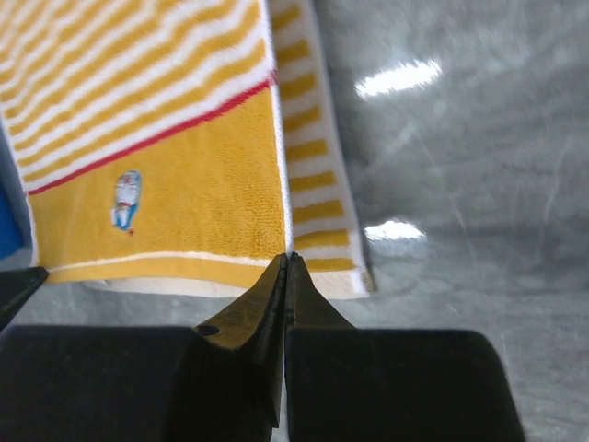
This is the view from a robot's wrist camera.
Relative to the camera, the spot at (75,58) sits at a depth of 27.0 centimeters.
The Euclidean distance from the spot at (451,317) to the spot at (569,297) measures 4.9 centimeters.
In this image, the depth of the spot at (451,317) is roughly 17.3 centimeters.
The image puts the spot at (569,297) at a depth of 14.3 centimeters.
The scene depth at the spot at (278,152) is 19.0 centimeters.
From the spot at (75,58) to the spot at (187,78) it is 12.2 centimeters.
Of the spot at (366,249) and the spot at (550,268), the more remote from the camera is the spot at (366,249).
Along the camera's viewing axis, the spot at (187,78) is 21.5 centimeters out.
